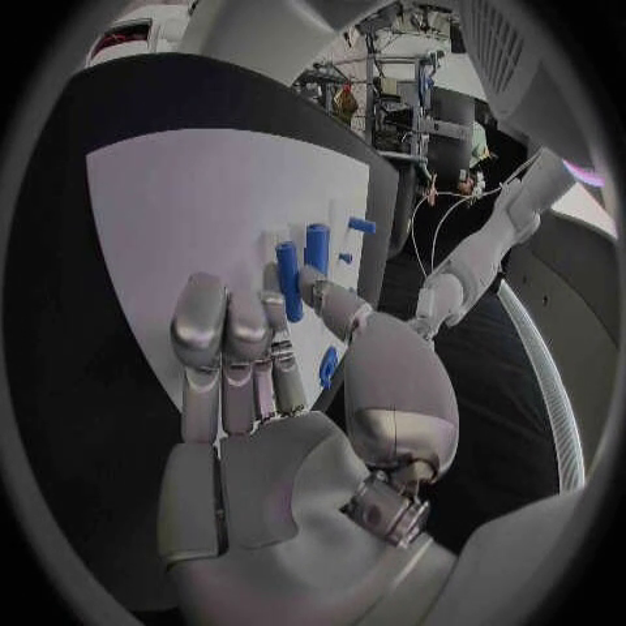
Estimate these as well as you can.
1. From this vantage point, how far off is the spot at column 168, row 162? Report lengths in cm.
6.6cm
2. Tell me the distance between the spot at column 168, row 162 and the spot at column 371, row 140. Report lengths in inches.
55.1in
